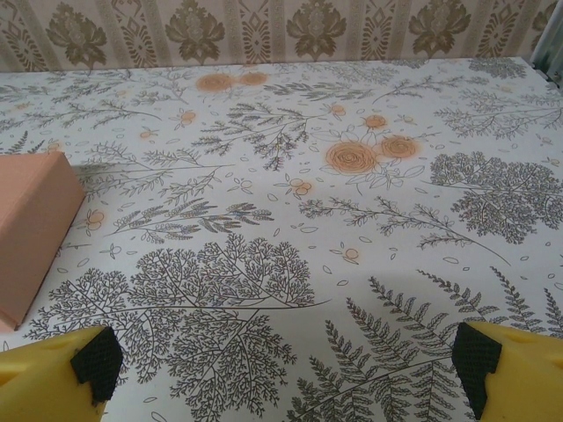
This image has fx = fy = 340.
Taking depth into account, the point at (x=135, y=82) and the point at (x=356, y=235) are 30 cm apart.
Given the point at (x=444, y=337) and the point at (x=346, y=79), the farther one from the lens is the point at (x=346, y=79).
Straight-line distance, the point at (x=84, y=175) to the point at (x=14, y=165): 6 cm.
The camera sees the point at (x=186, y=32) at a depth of 40 cm.
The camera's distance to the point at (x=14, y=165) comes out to 21 cm.
